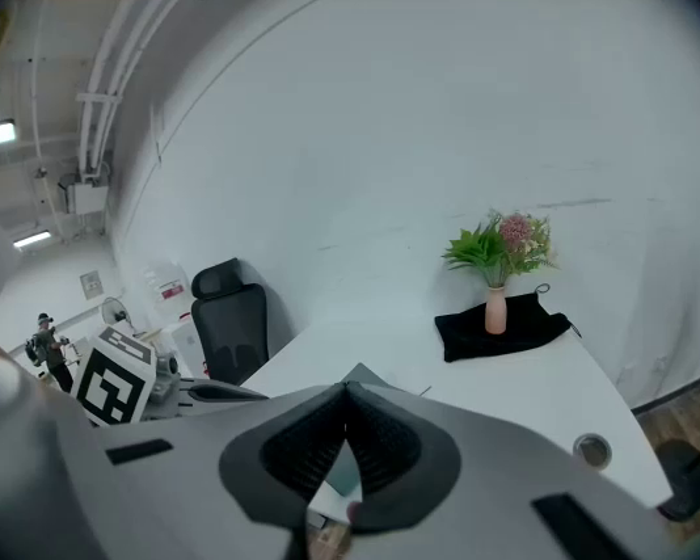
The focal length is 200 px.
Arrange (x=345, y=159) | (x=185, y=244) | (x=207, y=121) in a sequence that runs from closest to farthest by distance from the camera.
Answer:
(x=345, y=159), (x=207, y=121), (x=185, y=244)

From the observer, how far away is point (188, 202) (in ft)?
3.161

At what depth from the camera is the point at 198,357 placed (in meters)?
1.167

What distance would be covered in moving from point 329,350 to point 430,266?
40.6cm

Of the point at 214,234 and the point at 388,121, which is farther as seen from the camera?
the point at 214,234

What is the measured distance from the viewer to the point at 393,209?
0.577 m

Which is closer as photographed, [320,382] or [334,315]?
[320,382]

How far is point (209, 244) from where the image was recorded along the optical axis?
0.978 meters

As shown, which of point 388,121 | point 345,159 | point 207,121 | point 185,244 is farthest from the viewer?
point 185,244

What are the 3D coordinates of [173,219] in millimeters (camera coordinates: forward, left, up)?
(1084, 1231, 431)

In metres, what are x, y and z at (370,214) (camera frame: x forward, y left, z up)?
(0.610, -0.064, 0.208)

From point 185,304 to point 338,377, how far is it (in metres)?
1.394

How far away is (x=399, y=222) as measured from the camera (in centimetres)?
58.3

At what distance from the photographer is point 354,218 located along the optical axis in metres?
0.633

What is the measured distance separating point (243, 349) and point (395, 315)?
72.3 cm

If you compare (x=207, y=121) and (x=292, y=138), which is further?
(x=207, y=121)

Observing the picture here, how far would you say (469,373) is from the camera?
1.165 ft

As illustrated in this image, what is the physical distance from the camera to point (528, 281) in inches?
18.62

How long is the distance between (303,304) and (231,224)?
0.533 metres

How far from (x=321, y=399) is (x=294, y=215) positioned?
2.381 feet

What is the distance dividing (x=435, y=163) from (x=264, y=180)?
635 mm

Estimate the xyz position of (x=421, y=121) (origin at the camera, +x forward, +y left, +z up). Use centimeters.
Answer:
(46.4, -20.4, 45.6)

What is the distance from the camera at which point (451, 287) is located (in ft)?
1.895
